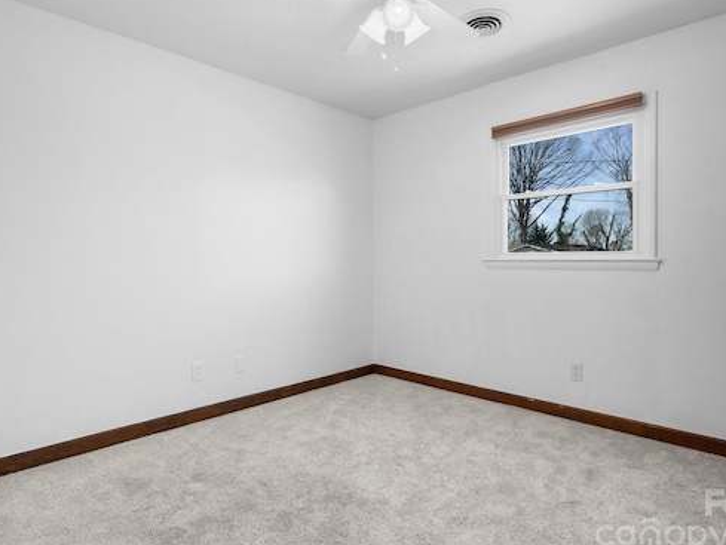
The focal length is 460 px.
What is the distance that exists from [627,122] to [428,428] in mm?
2352

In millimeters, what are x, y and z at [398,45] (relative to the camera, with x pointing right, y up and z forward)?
(188, 1183, 2366)

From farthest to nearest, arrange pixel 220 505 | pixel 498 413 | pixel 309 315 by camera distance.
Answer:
pixel 309 315
pixel 498 413
pixel 220 505

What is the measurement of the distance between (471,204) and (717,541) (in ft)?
8.36

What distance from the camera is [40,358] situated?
260 centimetres

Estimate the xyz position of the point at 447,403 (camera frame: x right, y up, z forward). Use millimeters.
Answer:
(649, -991, 3525)

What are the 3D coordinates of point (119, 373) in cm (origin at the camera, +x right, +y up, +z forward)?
(-147, -61, 290)

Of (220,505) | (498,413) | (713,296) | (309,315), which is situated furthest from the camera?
(309,315)

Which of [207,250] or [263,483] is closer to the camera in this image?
[263,483]

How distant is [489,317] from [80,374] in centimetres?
275

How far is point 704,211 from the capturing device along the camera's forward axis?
100 inches

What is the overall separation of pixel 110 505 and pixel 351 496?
1.06 meters

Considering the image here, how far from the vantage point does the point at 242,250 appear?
349 centimetres

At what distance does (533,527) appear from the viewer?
6.12ft

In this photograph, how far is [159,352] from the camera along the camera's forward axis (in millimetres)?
3071

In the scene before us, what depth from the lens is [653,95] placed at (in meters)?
2.71

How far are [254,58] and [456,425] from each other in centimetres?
280

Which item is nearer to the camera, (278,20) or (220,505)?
(220,505)

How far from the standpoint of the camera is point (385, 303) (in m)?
4.40

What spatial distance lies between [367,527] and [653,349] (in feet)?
6.68

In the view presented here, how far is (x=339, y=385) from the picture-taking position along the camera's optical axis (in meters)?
4.09

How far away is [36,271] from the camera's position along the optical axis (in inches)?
101

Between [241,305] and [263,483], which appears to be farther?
[241,305]
